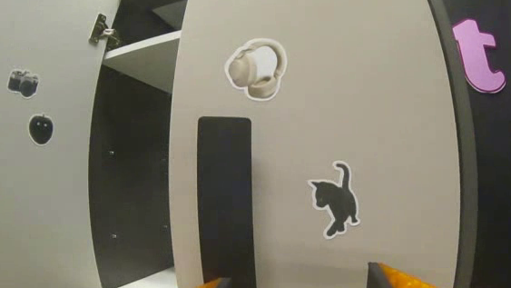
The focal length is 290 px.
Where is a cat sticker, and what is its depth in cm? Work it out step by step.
Location: (334, 199)
Edges: (312, 205), (355, 194)
Size in pixels = sqrt((355 - 312)^2 + (205 - 194)^2) = 44 px
Physical size: about 3.5 cm
Distance from the camera = focal length * physical size / size in pixels = 290 * 3.5 / 44 = 23.1 cm
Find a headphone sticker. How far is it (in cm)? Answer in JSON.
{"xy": [256, 69], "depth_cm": 23.0}
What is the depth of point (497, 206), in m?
0.593
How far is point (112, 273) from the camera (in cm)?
36.3
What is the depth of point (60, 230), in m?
0.276
